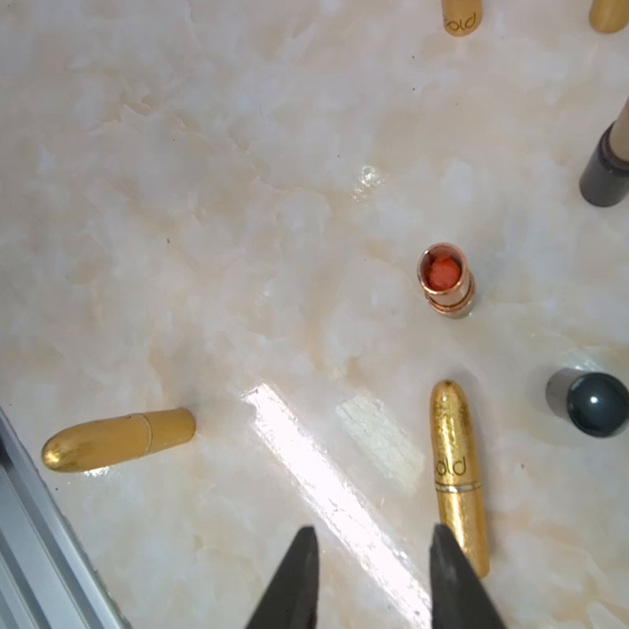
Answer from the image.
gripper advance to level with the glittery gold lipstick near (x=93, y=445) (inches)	2.6
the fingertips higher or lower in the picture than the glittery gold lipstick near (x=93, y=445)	lower
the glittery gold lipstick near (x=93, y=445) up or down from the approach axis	down
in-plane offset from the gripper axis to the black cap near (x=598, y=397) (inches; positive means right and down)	[2.8, -0.2]
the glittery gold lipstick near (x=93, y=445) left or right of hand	left
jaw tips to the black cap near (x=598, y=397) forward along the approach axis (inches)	1.9
